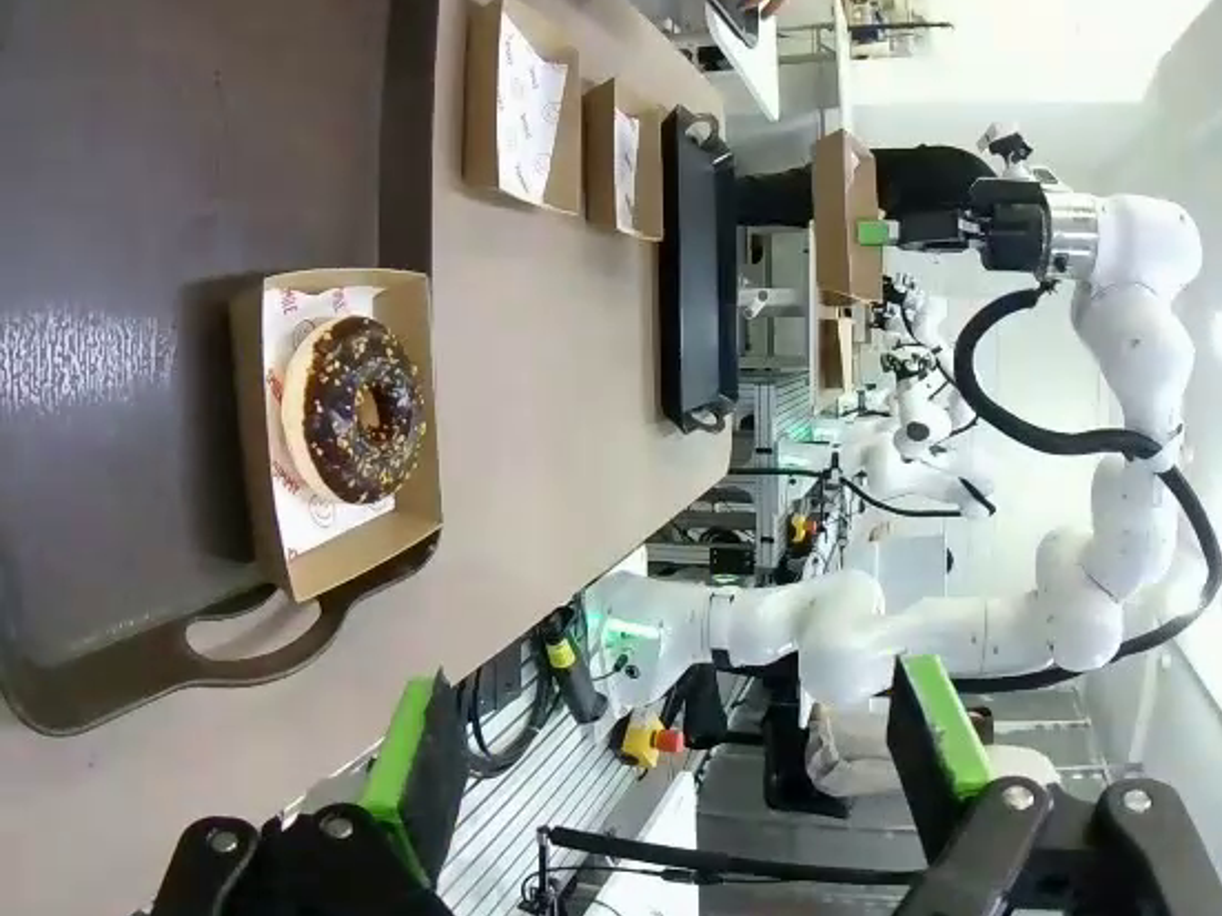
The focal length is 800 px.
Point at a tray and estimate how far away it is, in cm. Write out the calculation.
Location: (697, 256)
Opposite edges: (698, 116), (698, 429)
Size in the image = 429 − 116 = 313 px
Real size ≈ 40.1 cm
Distance = focal length × real size / size in the image = 800 × 40.1 / 313 = 102.5 cm
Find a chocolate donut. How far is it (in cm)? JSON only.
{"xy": [351, 404], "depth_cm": 36.3}
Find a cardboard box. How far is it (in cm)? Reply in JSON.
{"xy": [307, 573], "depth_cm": 34.5}
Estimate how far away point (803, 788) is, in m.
3.29
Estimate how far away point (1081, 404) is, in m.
4.65
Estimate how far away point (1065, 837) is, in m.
0.09
